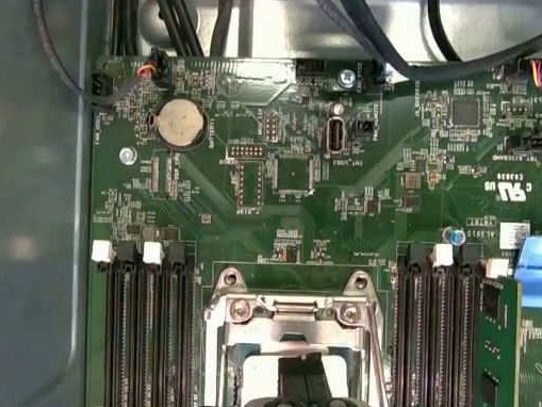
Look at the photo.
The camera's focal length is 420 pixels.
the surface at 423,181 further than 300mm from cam no
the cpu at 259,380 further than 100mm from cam yes
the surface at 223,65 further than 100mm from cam yes
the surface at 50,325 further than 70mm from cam yes
